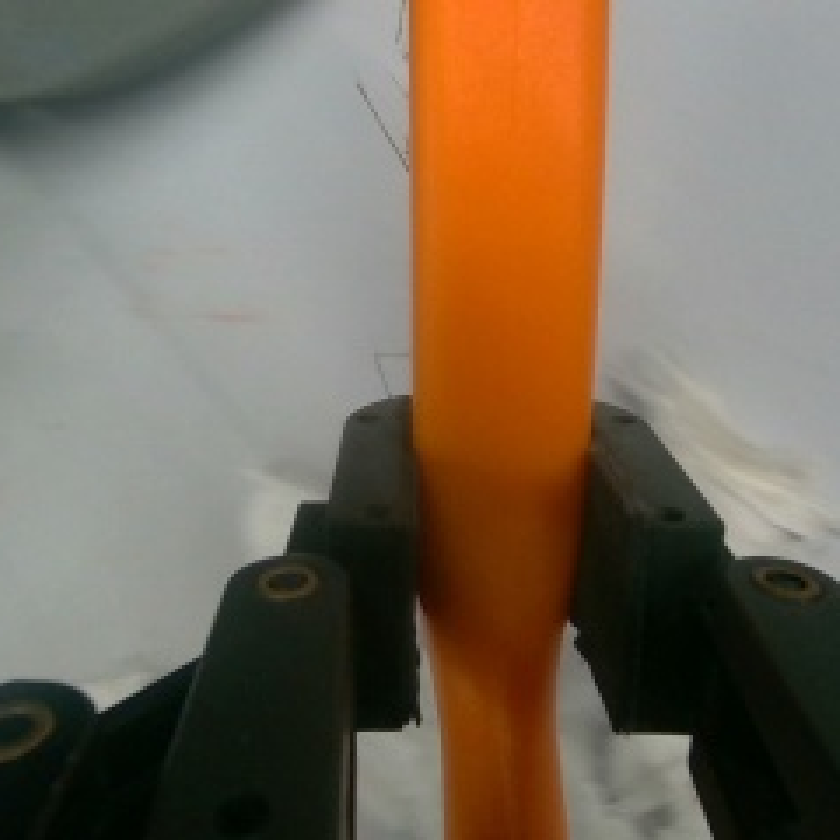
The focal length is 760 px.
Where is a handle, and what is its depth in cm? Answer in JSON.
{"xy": [505, 316], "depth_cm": 8.5}
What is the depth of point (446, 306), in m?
0.085
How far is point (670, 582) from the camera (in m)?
0.076
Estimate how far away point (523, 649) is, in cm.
9.3
